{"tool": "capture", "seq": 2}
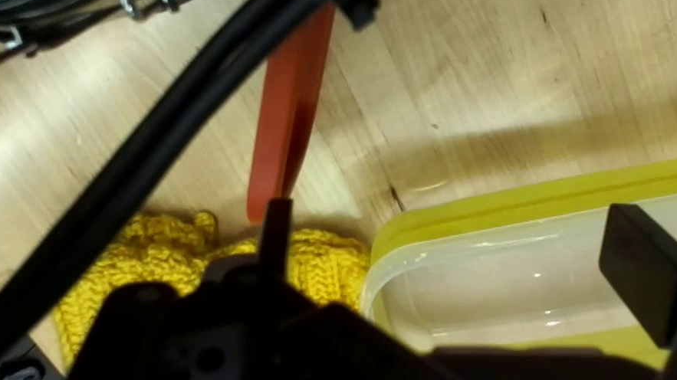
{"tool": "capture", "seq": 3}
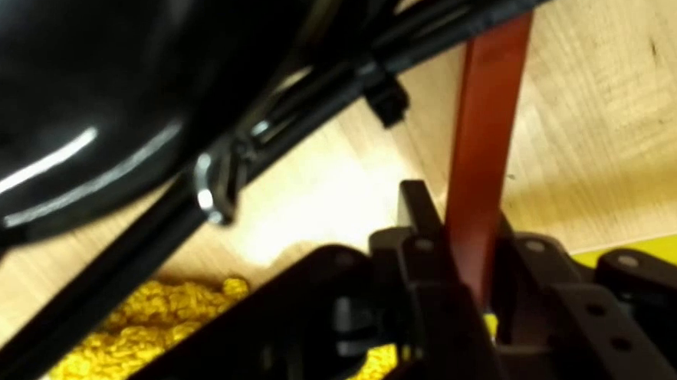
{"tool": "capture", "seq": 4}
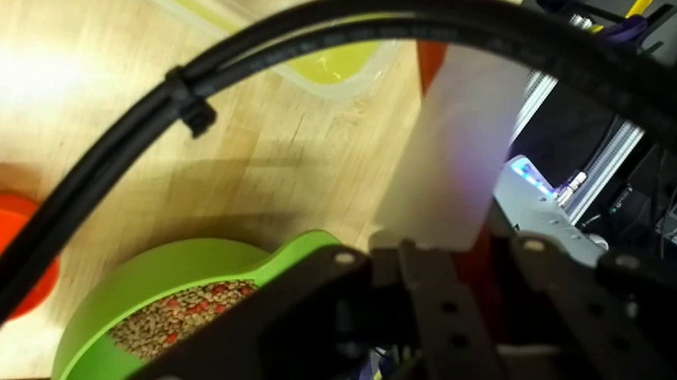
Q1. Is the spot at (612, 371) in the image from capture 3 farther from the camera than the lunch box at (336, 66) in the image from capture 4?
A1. no

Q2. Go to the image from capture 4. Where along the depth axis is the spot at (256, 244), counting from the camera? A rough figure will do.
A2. 18 in

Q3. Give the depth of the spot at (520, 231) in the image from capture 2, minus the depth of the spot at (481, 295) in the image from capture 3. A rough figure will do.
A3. 5 in

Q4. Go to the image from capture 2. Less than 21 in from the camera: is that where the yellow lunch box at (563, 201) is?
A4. yes

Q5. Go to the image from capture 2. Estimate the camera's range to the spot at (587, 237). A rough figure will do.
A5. 13 in

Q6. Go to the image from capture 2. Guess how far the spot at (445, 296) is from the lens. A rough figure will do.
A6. 14 in

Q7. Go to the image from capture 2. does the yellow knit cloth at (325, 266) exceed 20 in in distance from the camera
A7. no

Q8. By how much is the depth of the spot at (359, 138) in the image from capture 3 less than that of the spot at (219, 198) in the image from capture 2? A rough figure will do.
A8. 3 in

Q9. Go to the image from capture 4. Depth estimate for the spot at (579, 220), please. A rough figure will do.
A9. 39 in

